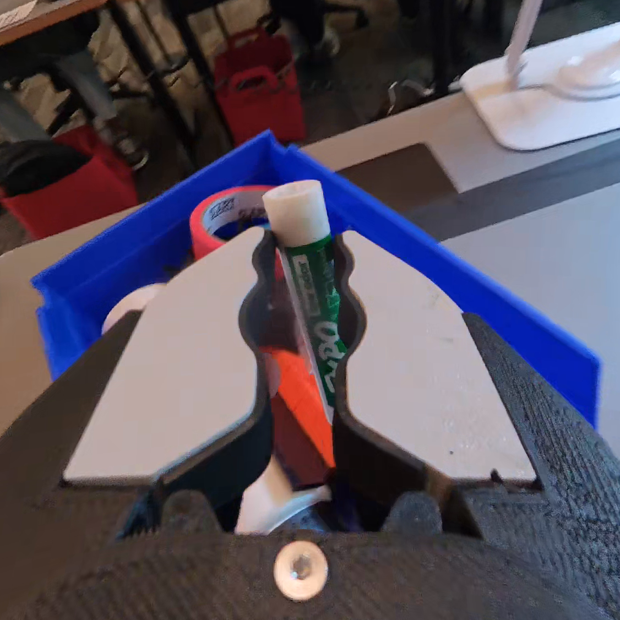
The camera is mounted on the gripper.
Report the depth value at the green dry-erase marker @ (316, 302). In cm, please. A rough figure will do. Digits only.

15

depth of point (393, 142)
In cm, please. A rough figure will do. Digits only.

46

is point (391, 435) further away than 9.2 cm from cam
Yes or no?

No.

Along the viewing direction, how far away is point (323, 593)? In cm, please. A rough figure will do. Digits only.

5

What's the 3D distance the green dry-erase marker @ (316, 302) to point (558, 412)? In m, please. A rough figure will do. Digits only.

0.08

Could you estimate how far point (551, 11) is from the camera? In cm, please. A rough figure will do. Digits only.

179

